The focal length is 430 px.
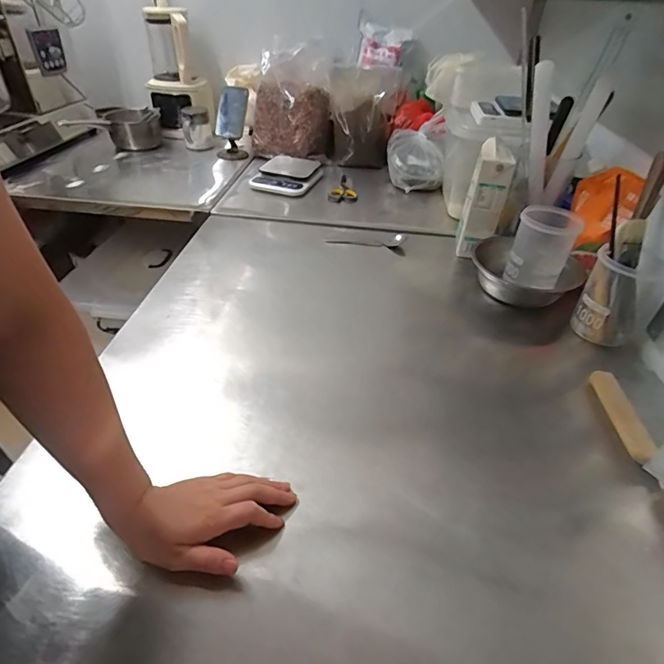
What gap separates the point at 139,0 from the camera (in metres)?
1.339

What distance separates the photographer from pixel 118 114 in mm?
1251

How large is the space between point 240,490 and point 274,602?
3.95 inches

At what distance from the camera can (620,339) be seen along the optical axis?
0.662m

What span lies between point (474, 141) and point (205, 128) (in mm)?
870

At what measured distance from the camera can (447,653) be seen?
35.4cm

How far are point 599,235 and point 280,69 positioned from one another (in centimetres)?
96.5

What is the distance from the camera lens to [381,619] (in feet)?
1.213

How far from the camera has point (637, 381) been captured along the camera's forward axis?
0.635 meters

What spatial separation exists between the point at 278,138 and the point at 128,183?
19.70 inches

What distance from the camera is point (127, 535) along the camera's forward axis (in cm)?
38.2

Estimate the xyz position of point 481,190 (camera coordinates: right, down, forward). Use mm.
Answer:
(274, -260, 786)

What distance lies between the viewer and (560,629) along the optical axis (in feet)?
1.191

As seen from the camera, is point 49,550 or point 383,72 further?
point 383,72

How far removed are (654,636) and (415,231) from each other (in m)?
0.789

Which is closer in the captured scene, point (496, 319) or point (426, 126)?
point (496, 319)

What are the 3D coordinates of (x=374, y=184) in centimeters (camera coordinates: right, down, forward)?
(12.1, -41.9, 121.4)

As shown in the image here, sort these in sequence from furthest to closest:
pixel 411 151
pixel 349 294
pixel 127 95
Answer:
pixel 127 95
pixel 349 294
pixel 411 151

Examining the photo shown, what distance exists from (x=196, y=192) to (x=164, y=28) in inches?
18.12

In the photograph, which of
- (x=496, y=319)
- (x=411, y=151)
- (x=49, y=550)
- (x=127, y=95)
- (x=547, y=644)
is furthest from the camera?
(x=127, y=95)

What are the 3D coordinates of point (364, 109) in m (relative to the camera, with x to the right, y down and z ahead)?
(0.090, -0.606, 1.164)

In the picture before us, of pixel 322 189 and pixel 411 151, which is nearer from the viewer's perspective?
pixel 411 151

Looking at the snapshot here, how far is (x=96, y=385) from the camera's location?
1.255ft
